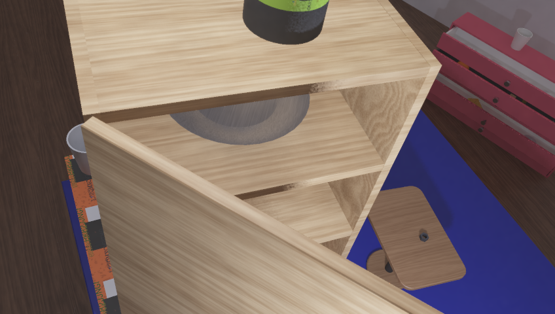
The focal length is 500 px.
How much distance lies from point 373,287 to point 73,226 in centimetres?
70.4

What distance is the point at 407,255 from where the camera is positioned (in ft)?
2.66

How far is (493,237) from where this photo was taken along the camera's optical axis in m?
1.02

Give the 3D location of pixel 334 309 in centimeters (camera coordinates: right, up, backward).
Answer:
(4.4, -11.9, -39.2)

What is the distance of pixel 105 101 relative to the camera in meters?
0.43

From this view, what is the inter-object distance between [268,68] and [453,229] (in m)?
0.69

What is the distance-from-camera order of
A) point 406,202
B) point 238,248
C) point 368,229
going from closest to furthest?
point 238,248, point 406,202, point 368,229

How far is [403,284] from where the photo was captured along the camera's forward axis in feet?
2.54

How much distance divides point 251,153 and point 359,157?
0.14 m

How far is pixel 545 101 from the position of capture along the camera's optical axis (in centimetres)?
219.8

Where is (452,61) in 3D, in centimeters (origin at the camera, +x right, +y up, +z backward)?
(83.3, 45.3, -239.7)

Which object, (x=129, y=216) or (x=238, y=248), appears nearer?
(x=238, y=248)

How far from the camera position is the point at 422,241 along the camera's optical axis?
83.1 centimetres

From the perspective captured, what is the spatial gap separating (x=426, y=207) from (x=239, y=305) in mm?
503

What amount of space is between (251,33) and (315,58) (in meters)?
0.07

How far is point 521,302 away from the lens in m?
0.94

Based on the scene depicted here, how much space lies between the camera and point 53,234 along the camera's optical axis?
6.277 ft

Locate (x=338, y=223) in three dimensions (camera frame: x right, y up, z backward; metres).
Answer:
(0.094, -0.103, -0.778)

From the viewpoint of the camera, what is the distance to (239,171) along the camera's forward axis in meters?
0.61

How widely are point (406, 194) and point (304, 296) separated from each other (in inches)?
21.00

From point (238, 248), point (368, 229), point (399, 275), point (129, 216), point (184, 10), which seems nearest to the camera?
point (238, 248)

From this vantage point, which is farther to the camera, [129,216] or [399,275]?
[399,275]

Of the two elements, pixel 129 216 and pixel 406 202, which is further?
pixel 406 202
